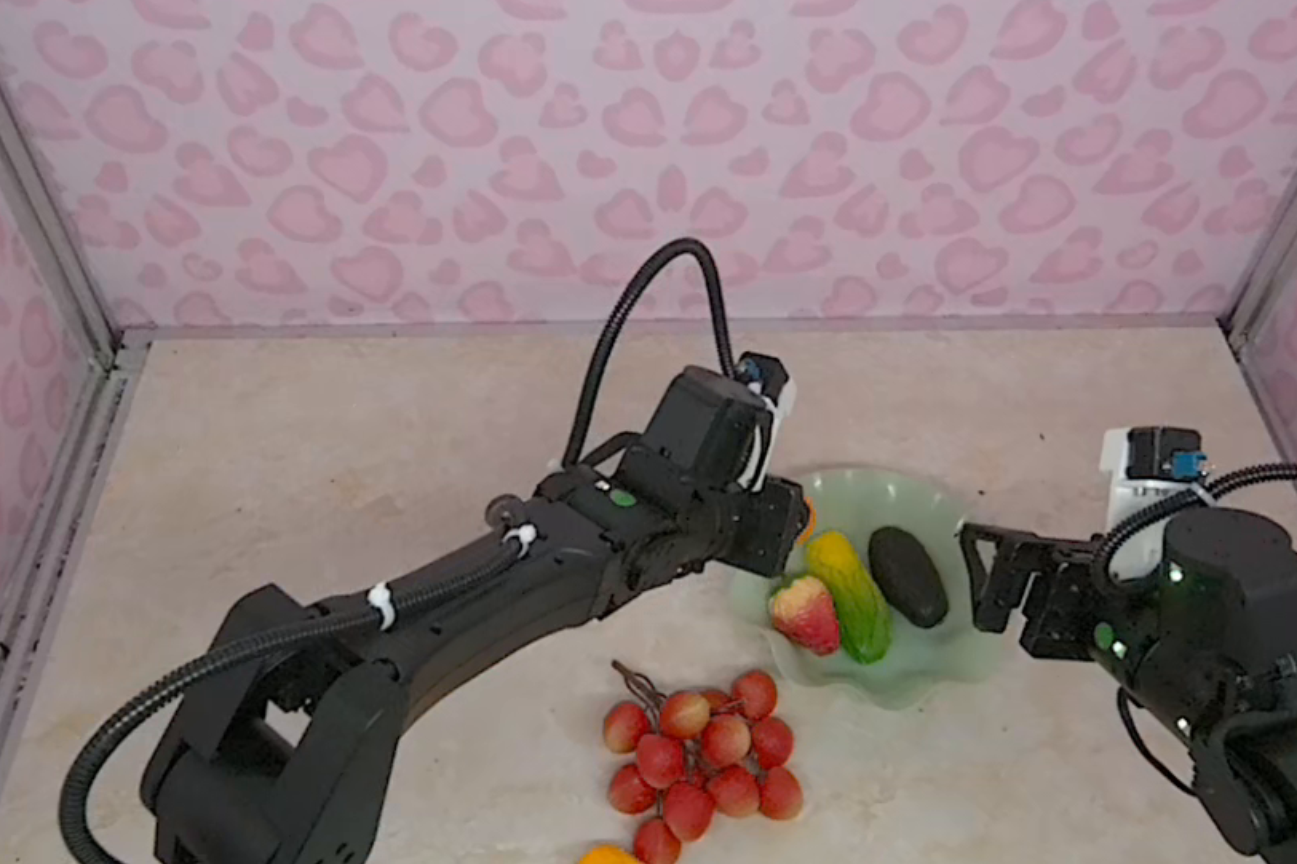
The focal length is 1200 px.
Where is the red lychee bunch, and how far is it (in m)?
(689, 759), 0.896 m
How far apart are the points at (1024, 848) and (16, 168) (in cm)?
103.1
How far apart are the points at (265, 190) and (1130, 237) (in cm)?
85.0
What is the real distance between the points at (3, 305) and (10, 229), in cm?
7.3
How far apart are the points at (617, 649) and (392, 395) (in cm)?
36.6
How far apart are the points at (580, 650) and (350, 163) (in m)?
0.499
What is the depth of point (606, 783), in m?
0.902
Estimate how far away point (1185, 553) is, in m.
0.580
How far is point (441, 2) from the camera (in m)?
1.002
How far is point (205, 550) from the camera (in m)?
1.069
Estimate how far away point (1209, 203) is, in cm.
115.9
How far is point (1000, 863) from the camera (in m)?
0.887
